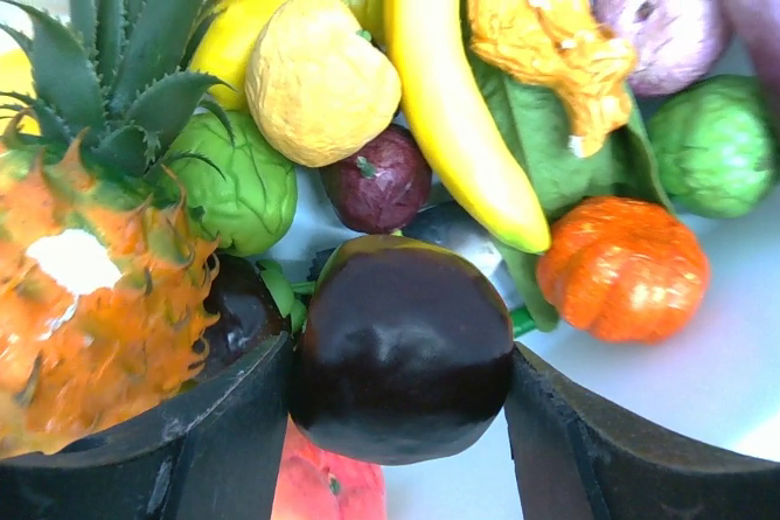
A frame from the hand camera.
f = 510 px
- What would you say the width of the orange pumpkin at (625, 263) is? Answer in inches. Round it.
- I'd say 3 inches.
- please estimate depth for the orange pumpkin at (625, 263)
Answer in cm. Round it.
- Somewhere near 22 centimetres.
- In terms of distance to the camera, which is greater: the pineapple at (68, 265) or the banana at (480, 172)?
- Looks like the banana.
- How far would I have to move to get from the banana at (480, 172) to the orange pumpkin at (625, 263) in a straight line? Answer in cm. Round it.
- The distance is about 7 centimetres.
